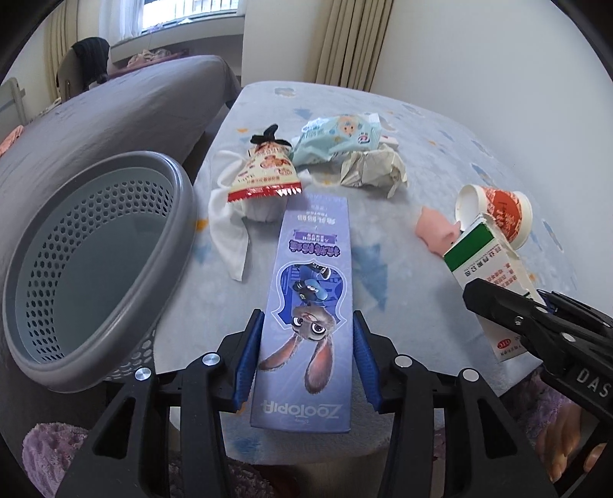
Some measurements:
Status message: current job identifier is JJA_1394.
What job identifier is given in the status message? The job identifier given is JJA_1394.
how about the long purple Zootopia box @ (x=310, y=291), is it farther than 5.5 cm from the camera yes
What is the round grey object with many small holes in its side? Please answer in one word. Basket
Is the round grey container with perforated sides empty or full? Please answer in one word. Empty
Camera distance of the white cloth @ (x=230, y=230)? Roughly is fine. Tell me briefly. The distance between the lens and the white cloth @ (x=230, y=230) is 16 cm.
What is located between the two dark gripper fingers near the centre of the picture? It is a long purple box decorated with a cartoon rabbit.
